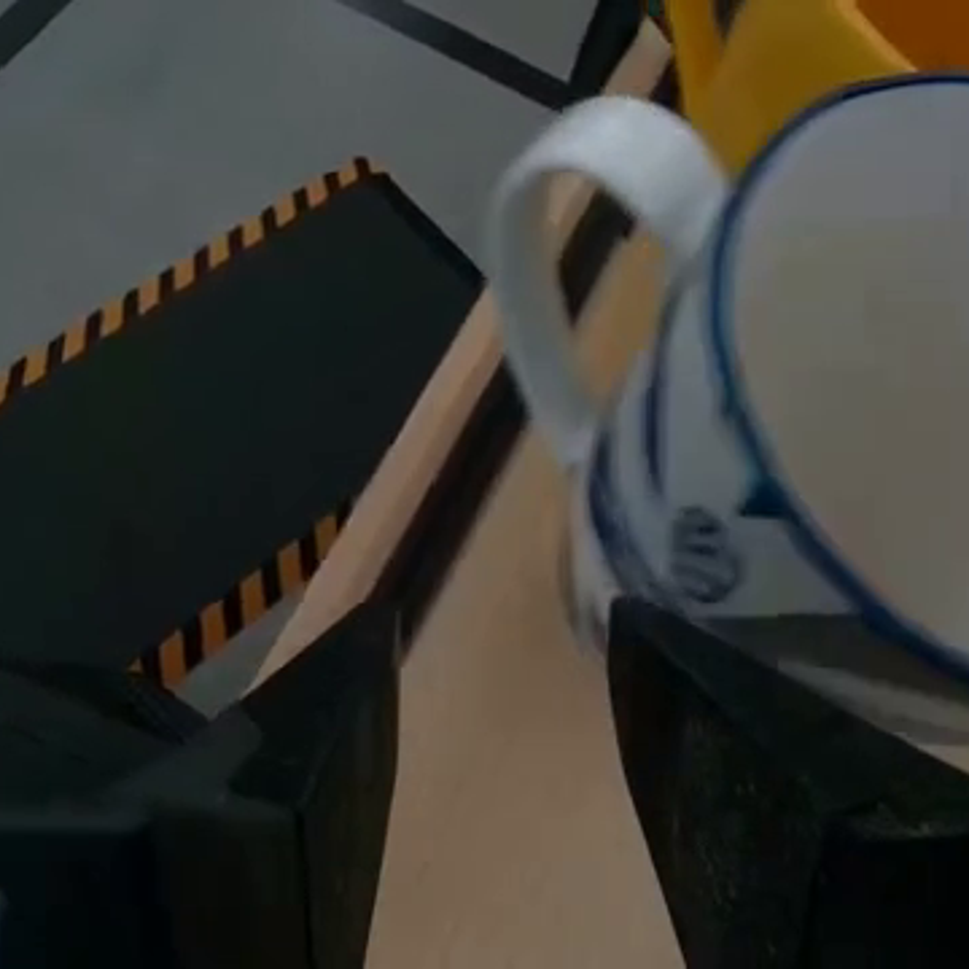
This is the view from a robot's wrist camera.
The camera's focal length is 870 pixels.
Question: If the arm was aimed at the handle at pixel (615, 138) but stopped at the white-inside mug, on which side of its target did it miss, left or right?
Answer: right

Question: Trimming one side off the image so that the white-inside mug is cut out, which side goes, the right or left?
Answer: right

